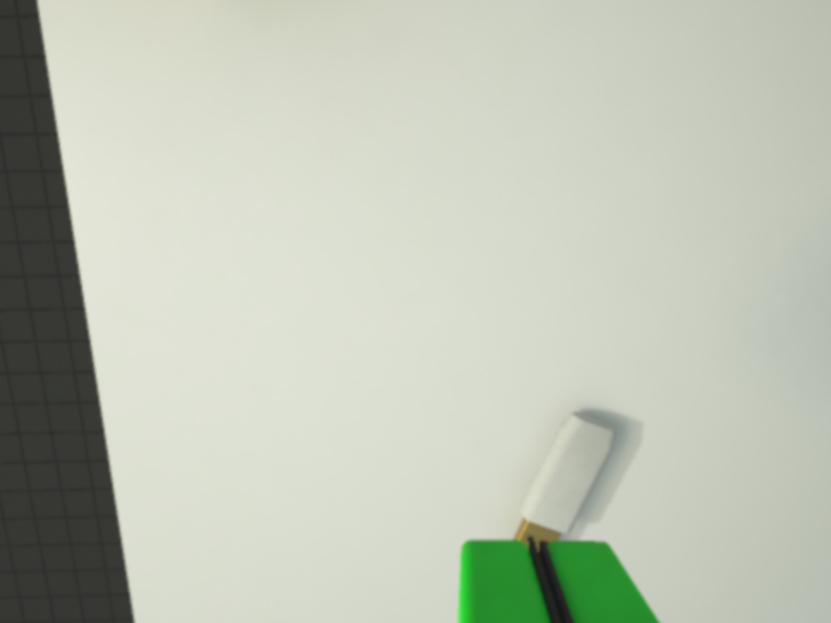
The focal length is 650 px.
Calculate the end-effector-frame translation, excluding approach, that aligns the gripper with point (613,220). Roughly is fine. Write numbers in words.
Four centimetres right and four centimetres up

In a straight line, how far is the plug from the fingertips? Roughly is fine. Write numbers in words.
Twelve centimetres

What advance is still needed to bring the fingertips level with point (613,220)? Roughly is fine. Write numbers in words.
Eleven centimetres

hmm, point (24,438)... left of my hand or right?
Left

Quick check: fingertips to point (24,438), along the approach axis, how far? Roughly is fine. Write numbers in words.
Eleven centimetres

